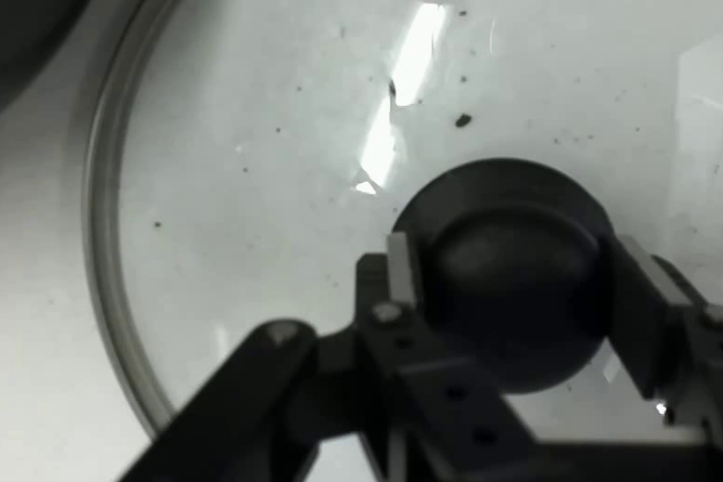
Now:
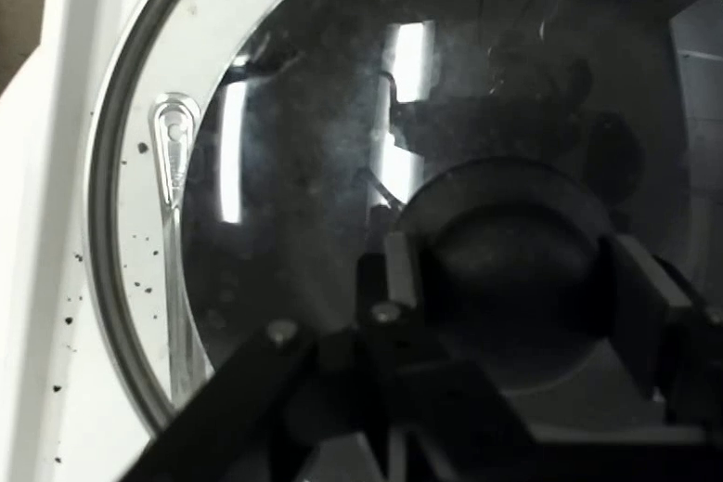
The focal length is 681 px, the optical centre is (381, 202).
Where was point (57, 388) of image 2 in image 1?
out of view
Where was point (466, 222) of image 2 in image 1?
moved
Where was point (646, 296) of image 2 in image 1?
on the gripper
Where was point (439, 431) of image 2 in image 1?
on the gripper
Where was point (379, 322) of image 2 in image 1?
on the gripper
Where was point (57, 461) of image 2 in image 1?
out of view
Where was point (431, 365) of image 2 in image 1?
on the gripper
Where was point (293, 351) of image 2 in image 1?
on the gripper
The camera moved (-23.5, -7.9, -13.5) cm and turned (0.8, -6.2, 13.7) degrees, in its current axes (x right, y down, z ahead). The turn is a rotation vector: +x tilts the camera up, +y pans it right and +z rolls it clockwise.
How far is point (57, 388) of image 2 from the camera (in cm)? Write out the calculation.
Same point in image 1: out of view, so can't triangulate
Depth by eye ≈ 43.2 cm
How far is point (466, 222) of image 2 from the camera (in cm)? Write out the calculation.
Same point in image 1: it moved, so can't triangulate
Depth by eye ≈ 16.0 cm
